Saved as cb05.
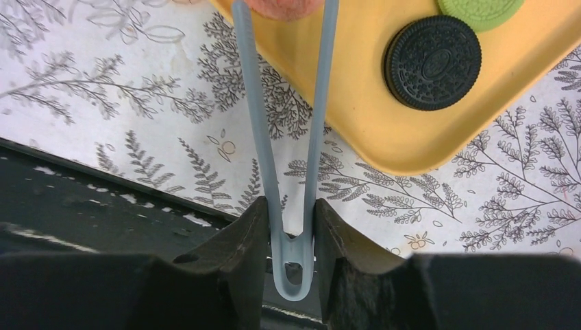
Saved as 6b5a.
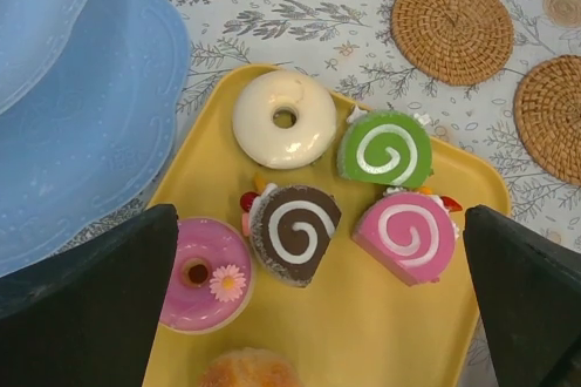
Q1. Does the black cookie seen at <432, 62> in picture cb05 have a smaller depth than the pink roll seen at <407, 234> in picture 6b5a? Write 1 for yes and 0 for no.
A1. 1

